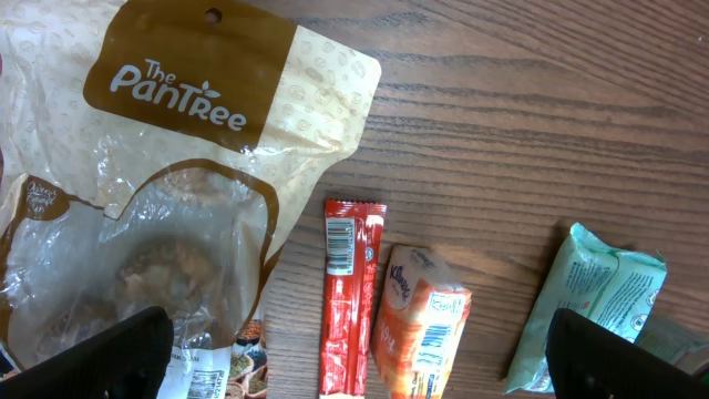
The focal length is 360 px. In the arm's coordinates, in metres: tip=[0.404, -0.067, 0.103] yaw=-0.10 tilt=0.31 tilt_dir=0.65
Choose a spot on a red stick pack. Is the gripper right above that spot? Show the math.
Red stick pack: at (352, 217)
Spot straight below the gripper: (308, 214)
Error right in the picture ~ 0.023 m
Error up in the picture ~ -0.001 m
Picture right, in the arm's axes = (cos(yaw), sin(yaw)) = (cos(-0.10), sin(-0.10)) = (0.995, -0.100)
Picture up, in the arm's axes = (-sin(yaw), cos(yaw)) = (0.100, 0.995)
Move = error right * picture right + error up * picture up = 0.023 * (0.995, -0.100) + (-0.001) * (0.100, 0.995) = (0.023, -0.003) m
Goal = tip + move = (0.404, -0.067) + (0.023, -0.003) = (0.427, -0.070) m
Distance to move = sqrt(0.023**2 + (-0.003)**2) = 0.023 m
Lined up (within 0.02 m)? 0.023 >= 0.02, so no
